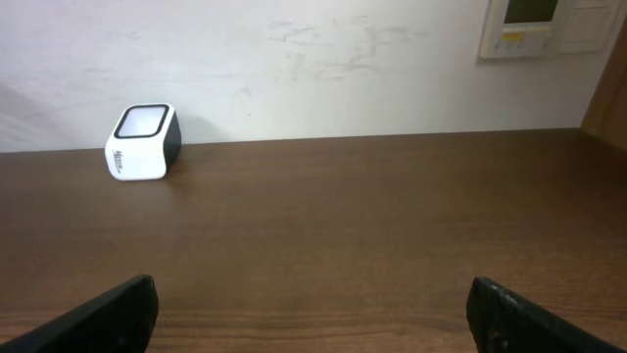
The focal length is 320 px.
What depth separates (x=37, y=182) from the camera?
0.51m

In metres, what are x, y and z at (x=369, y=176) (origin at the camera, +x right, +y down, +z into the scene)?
(0.092, 0.002, 0.496)

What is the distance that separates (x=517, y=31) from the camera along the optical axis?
543 millimetres

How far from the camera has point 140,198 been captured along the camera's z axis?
46.1 centimetres

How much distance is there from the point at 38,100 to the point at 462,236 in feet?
2.44

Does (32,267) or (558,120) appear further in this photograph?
(558,120)

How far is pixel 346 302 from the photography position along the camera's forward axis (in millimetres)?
295

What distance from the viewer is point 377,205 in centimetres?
42.8

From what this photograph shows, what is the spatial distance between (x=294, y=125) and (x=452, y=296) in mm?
423

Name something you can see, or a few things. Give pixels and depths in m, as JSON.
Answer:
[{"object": "scanner", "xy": [144, 142], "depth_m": 0.483}, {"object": "wall panel", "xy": [549, 24], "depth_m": 0.539}, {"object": "white wall", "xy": [313, 68], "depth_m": 0.569}]

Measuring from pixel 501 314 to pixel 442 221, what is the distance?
33.8cm

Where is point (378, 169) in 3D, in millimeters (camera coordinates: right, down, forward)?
(111, -10, 518)

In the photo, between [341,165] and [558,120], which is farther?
[558,120]

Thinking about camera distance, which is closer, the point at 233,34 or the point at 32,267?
the point at 32,267

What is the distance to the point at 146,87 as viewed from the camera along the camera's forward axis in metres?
0.58

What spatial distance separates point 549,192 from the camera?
0.45m

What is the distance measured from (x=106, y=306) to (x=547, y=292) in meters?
0.36

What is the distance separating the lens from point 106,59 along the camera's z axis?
1.805ft
